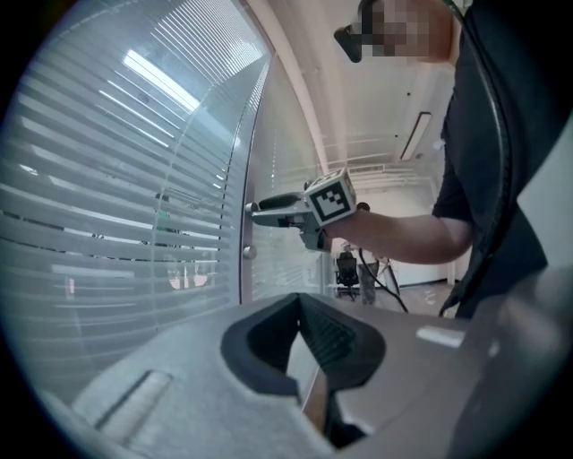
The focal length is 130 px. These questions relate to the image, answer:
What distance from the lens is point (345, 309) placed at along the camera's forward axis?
73 mm

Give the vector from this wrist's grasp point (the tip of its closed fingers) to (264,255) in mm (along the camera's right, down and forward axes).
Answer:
(-84, 30, 273)

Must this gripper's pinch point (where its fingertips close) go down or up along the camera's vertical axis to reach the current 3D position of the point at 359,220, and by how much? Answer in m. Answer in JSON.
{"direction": "up", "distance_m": 0.063}

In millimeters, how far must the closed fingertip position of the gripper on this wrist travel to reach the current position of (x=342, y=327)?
55

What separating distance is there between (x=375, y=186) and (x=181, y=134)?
3745 mm

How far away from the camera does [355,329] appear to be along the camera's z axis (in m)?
0.053

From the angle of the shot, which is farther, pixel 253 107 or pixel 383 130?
pixel 383 130

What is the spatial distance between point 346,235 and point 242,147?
33.0cm

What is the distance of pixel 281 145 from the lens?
569 millimetres

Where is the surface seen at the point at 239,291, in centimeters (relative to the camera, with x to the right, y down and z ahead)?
(-11.0, 14.0, 26.2)

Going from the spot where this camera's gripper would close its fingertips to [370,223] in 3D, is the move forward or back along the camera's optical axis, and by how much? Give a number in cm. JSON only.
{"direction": "forward", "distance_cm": 11.6}

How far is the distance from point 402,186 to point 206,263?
426.0 cm

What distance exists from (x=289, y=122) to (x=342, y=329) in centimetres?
95.5

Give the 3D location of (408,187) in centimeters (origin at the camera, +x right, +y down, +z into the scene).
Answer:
(311.8, -102.1, 285.1)

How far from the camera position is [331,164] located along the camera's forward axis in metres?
3.134

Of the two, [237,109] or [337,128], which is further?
[337,128]

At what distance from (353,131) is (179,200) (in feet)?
9.983

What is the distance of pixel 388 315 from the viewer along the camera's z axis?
60 millimetres

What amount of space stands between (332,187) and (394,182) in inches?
147.13

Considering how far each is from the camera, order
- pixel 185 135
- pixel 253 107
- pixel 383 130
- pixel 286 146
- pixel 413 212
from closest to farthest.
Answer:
1. pixel 185 135
2. pixel 253 107
3. pixel 286 146
4. pixel 383 130
5. pixel 413 212

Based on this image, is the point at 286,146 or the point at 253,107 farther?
the point at 286,146

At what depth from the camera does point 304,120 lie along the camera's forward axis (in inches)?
46.68

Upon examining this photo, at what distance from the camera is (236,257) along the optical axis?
0.896 ft

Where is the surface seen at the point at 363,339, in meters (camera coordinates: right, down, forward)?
(0.032, 0.050, 0.045)

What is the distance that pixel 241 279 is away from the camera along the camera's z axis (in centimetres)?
26.1

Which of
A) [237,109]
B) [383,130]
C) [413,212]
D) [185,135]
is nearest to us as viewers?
[185,135]

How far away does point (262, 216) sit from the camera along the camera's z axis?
0.267 meters
